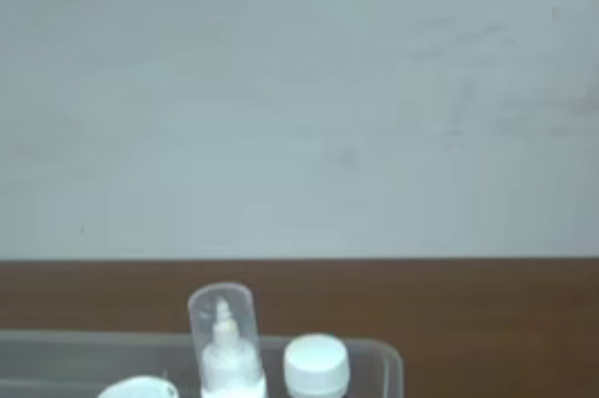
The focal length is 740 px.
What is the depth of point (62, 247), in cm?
75.1
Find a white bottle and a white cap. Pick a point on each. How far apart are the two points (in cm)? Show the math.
White bottle: at (222, 319), depth ≈ 34.2 cm
White cap: at (319, 369), depth ≈ 33.2 cm
Difference in the image plane ≈ 4.9 cm
Depth difference = 34.2 − 33.2 = 1.0 cm
Total distance = √(difference in the image plane² + depth difference²) = √(4.9² + 1.0²) = 5.0 cm
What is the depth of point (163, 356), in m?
0.41
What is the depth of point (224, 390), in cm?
34.5
